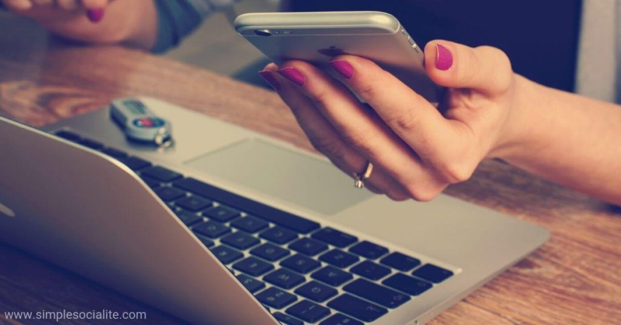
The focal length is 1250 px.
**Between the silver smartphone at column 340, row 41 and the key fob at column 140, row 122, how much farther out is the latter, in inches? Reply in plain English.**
Behind the silver smartphone at column 340, row 41, at a greater camera distance, sits the key fob at column 140, row 122, by 7.9 inches.

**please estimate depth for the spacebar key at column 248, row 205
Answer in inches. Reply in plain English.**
The spacebar key at column 248, row 205 appears at a camera distance of 28.0 inches.

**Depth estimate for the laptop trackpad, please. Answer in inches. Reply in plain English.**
In camera coordinates, the laptop trackpad has a depth of 30.4 inches.

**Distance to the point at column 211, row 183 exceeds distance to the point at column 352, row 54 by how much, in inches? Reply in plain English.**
Subtracting the depth of the point at column 352, row 54 from that of the point at column 211, row 183 gives 4.9 inches.

